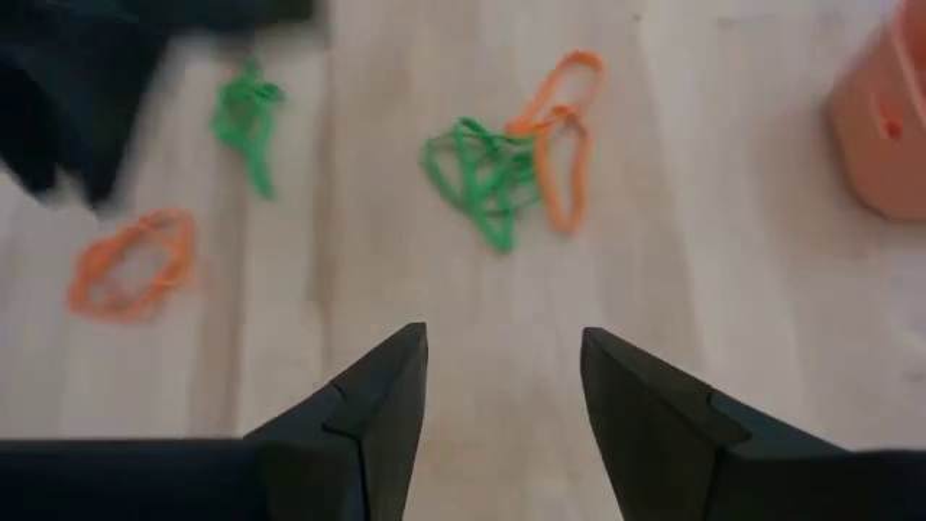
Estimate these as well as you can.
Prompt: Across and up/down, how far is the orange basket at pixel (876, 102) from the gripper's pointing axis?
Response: 0.183 m right and 0.049 m up

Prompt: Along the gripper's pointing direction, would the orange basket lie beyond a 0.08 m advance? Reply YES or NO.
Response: YES

